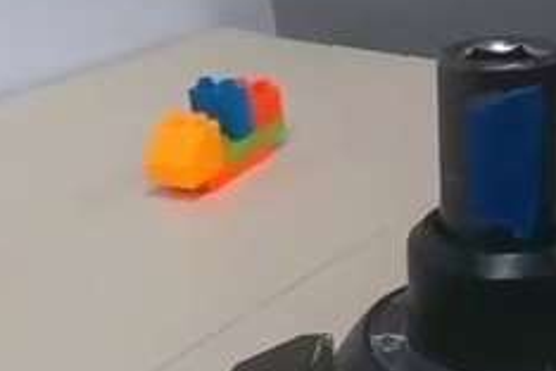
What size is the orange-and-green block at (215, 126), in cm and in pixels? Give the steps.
True size ≈ 6.3 cm
Edge pixels: (215, 79), (215, 189)
Apparent size = 189 - 79 = 110 px
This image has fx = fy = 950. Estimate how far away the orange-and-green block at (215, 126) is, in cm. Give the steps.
Distance = focal length × true size / apparent size = 950 × 6.3 / 110 = 54.4 cm
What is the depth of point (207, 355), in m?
0.367
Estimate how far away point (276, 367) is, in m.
0.087
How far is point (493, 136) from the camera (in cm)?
7.5
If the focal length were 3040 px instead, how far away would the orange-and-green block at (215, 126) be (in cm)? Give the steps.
Distance = focal length × true size / apparent size = 3040 × 6.3 / 110 = 174.1 cm
